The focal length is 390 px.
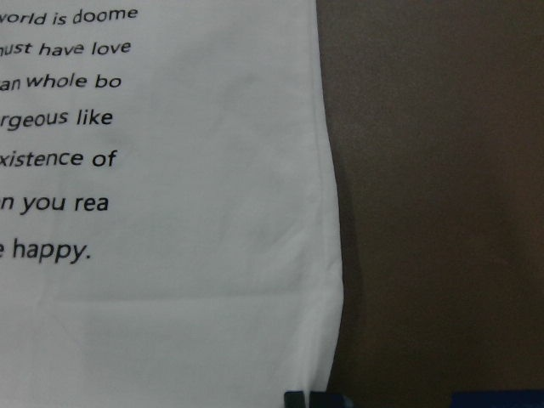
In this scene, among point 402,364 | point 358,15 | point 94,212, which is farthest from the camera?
point 358,15

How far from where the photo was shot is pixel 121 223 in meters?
0.18

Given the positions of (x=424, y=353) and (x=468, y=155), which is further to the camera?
(x=468, y=155)

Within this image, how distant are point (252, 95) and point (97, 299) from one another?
0.12 m

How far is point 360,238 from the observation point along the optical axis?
17.6cm

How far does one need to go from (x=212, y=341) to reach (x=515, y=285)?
13.0 cm

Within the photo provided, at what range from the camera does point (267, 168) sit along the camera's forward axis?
0.19m

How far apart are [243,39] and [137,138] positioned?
7.8 centimetres

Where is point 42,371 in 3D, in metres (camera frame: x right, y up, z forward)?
(-0.095, -0.069, 0.160)

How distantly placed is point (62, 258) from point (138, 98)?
0.09 meters

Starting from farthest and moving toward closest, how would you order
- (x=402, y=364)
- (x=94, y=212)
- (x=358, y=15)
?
(x=358, y=15) > (x=94, y=212) > (x=402, y=364)

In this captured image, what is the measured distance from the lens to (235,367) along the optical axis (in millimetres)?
158

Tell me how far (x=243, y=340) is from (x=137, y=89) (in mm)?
136

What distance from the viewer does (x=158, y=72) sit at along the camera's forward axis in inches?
8.17

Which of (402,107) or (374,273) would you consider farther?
(402,107)

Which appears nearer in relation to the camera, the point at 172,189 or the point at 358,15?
the point at 172,189

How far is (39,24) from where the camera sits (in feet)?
0.73

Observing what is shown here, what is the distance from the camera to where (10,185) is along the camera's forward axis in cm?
18.8

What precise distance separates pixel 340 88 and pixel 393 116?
0.03m

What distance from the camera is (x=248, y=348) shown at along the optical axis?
16.1 centimetres

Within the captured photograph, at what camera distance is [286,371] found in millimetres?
157

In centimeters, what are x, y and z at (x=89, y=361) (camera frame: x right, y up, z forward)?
(-7.5, -6.5, 16.1)

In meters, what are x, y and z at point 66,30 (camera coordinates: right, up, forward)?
(-0.116, 0.097, 0.220)
